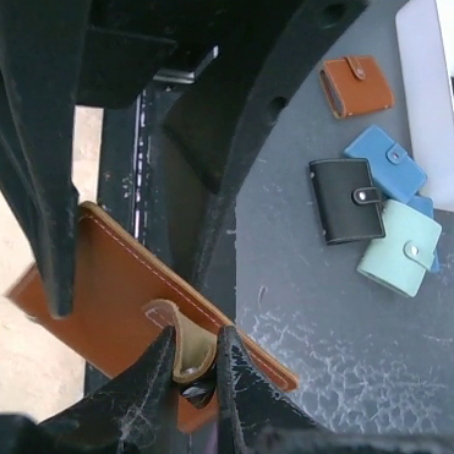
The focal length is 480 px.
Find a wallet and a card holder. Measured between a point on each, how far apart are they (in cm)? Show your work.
Wallet: pixel (356, 87), depth ≈ 63.5 cm
Card holder: pixel (348, 197), depth ≈ 57.6 cm
Difference across the image ≈ 15.8 cm
Depth difference = 63.5 - 57.6 = 5.9 cm
Straight-line distance = √(difference across the image² + depth difference²) = √(15.8² + 5.9²) = 16.9 cm
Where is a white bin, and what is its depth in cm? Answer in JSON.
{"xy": [439, 26], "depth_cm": 64.6}
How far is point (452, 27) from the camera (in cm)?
70.1
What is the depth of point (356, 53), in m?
0.676
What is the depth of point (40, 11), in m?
0.100
